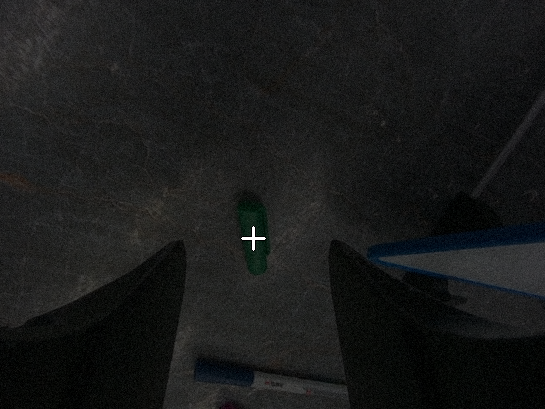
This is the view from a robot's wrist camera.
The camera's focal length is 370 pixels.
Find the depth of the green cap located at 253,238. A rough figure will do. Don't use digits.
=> eighteen centimetres
